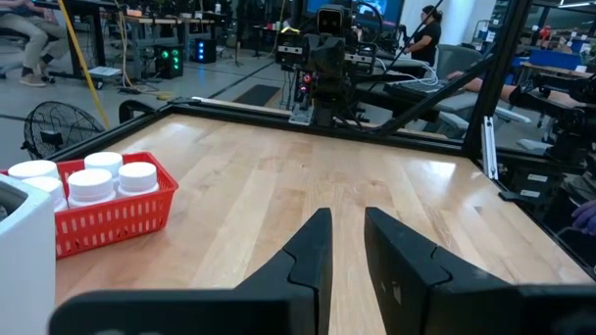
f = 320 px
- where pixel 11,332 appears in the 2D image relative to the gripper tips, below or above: below
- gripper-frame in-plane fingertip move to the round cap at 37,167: left by 28.9 cm / down by 5.7 cm
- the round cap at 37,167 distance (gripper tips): 35.3 cm
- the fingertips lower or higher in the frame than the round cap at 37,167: lower
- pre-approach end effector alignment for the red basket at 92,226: left by 23.4 cm / down by 11.2 cm
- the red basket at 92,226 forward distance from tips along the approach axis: 17.5 cm
